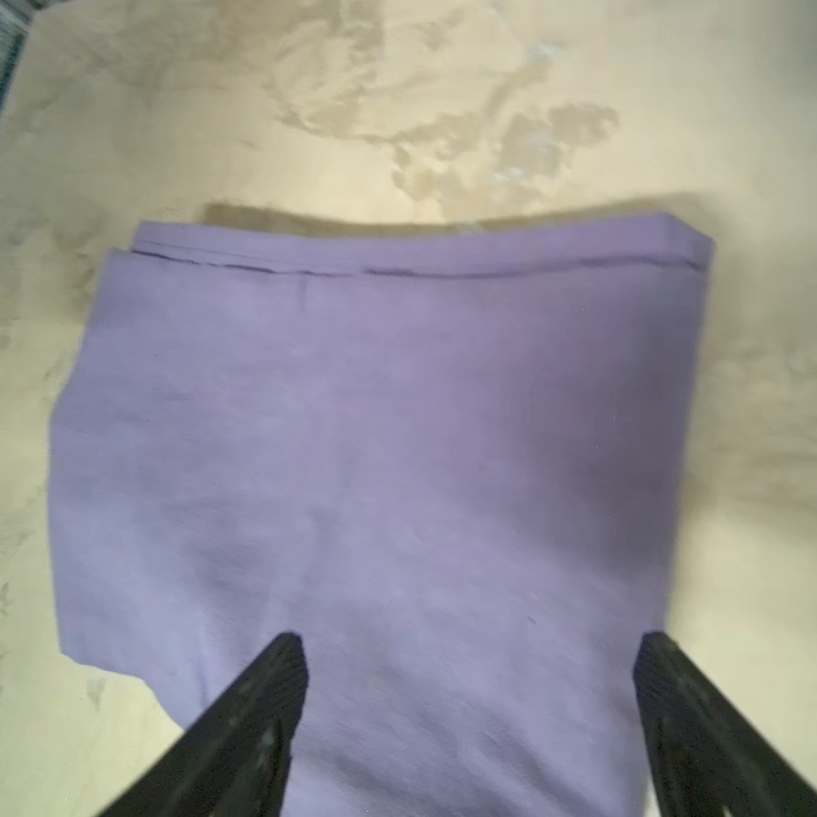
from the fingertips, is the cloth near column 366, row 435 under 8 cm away no
